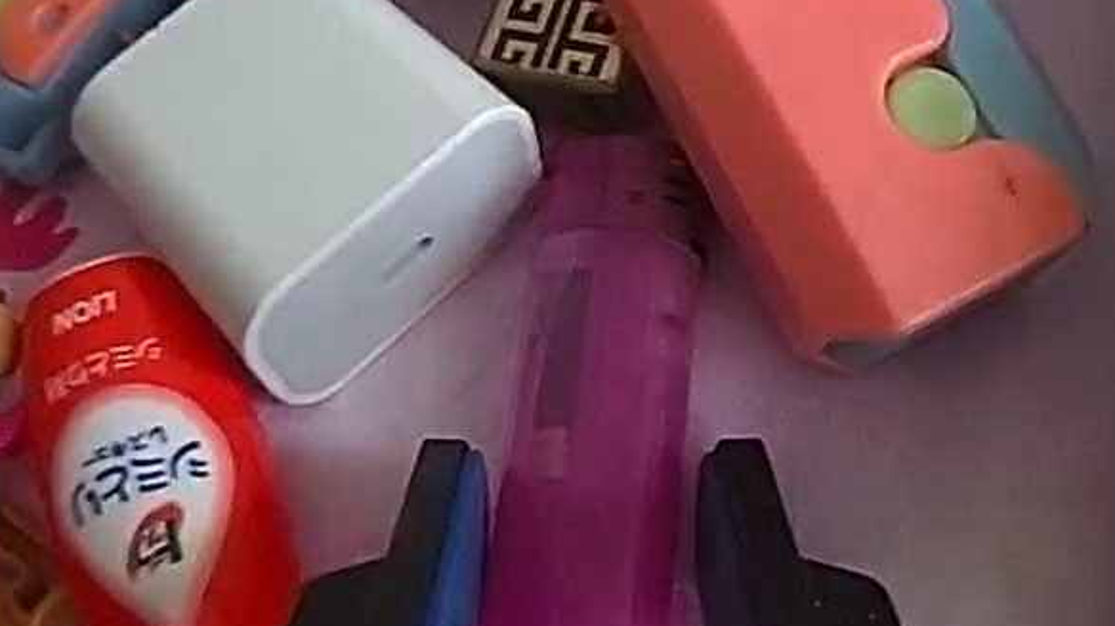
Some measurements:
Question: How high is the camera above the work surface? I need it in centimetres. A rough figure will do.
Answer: 12 cm.

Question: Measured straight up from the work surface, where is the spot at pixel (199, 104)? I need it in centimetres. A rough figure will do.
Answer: 2 cm.

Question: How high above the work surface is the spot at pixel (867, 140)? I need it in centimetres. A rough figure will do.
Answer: 2 cm.

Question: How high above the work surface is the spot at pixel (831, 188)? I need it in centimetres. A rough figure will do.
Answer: 2 cm.

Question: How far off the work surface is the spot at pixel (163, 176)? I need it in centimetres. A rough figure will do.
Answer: 2 cm.

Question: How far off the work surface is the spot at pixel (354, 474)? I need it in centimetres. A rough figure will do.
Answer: 0 cm.

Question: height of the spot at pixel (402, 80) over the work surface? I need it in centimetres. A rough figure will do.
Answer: 2 cm.

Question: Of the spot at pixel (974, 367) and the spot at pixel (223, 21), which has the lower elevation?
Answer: The spot at pixel (974, 367).

